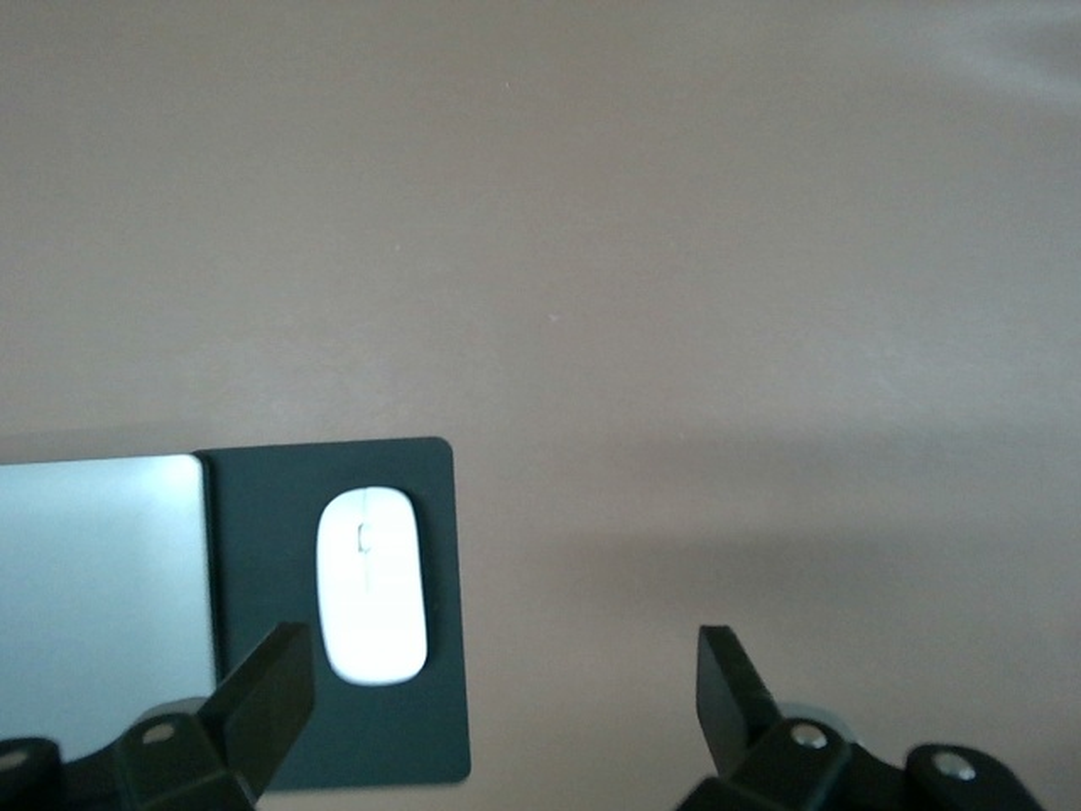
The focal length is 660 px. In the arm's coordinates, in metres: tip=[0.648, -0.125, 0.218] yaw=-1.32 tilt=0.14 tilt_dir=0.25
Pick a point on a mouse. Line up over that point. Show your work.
Mouse: pixel (370, 585)
Going straight down, the gripper lands at: (530, 538)
Error right in the picture ≈ -0.092 m
Error up in the picture ≈ -0.024 m
Picture right, in the arm's axes = (cos(yaw), sin(yaw)) = (cos(-1.32), sin(-1.32)) = (0.248, -0.969)
Picture up, in the arm's axes = (-sin(yaw), cos(yaw)) = (0.969, 0.248)
Move = error right × picture right + error up × picture up = -0.092 × (0.248, -0.969) + (-0.024) × (0.969, 0.248) = (-0.046, 0.083) m
New position = tip + move = (0.648, -0.125) + (-0.046, 0.083) = (0.602, -0.042) m
Length of the move = √((-0.046)² + 0.083²) = 0.095 m
Lined up before moving (within 0.02 m)? 0.095 ≥ 0.02, so no
